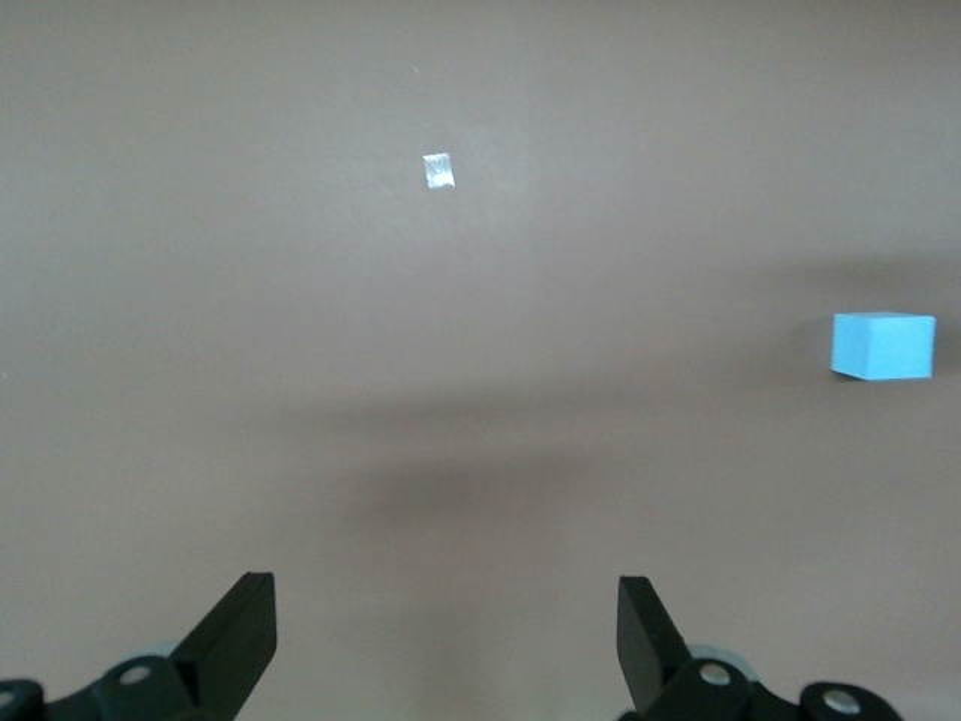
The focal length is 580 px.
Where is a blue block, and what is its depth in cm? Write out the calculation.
Location: (879, 346)
Edges: (883, 313), (883, 379)
Span in the image = 379 − 313 = 66 px
Actual span ≈ 6.3 cm
Depth = focal length × actual span ÷ span in the image = 580 × 6.3 ÷ 66 = 55.4 cm
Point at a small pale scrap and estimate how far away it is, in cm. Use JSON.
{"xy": [439, 171], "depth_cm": 55.3}
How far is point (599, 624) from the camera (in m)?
0.643
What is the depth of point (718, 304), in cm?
58.6
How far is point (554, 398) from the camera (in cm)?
59.7
